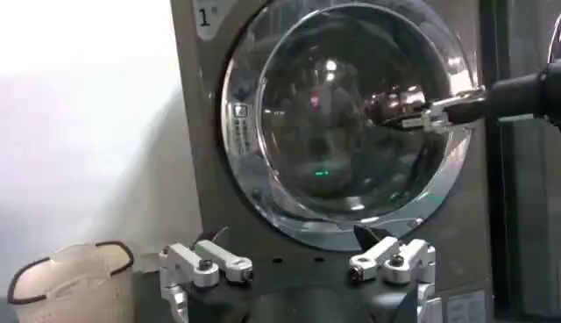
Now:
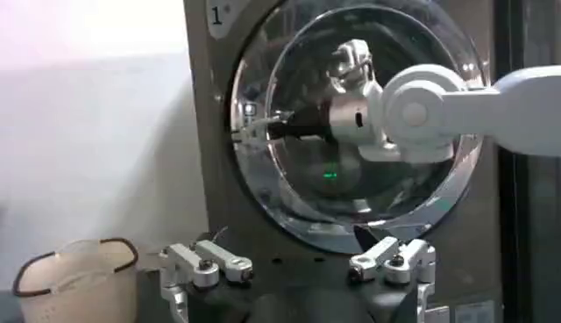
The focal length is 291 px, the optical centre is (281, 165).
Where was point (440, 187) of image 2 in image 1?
[430, 182]
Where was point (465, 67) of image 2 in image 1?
[452, 61]
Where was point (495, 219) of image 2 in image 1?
[485, 211]
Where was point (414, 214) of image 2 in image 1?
[405, 209]
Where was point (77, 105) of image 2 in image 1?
[66, 108]
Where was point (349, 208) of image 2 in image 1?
[341, 206]
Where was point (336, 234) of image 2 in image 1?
[328, 232]
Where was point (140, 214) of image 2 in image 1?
[135, 216]
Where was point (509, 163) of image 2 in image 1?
[497, 156]
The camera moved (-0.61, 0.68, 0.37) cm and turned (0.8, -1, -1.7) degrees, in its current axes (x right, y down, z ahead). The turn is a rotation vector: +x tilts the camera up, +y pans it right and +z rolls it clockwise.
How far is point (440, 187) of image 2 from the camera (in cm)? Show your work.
Same point in image 1: (430, 182)
Lens distortion: small
With the camera's turn undone = (430, 182) rotated by (-0.8, 1, 1.7) degrees = (436, 191)
Disparity in x = 436 - 440 = -4 px, too small to triangulate
Estimated depth ≈ 60.5 cm
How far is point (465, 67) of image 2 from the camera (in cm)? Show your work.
Same point in image 1: (452, 61)
Lens distortion: small
With the camera's turn undone = (452, 61) rotated by (-0.8, 1, 1.7) degrees = (461, 70)
Disparity in x = 461 - 465 = -4 px, too small to triangulate
Estimated depth ≈ 58.5 cm
